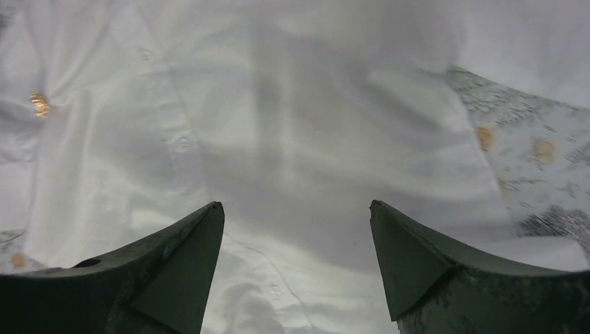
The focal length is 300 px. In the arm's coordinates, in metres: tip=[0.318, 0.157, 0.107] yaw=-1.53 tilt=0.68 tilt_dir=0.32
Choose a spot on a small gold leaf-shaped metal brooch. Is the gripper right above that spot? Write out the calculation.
Small gold leaf-shaped metal brooch: pixel (37, 99)
Spot straight below the gripper: (323, 166)
Offset right in the image ≈ -0.279 m
Offset up in the image ≈ 0.054 m
Image right, in the arm's axes = (cos(yaw), sin(yaw)) = (cos(-1.53), sin(-1.53)) = (0.041, -0.999)
Image up, in the arm's axes = (-sin(yaw), cos(yaw)) = (0.999, 0.041)
Move = offset right × image right + offset up × image up = -0.279 × (0.041, -0.999) + 0.054 × (0.999, 0.041) = (0.043, 0.281) m
New position = tip + move = (0.318, 0.157) + (0.043, 0.281) = (0.361, 0.438) m
Distance to move = √(0.043² + 0.281²) = 0.284 m
Lined up (within 0.02 m)? 0.284 ≥ 0.02, so no
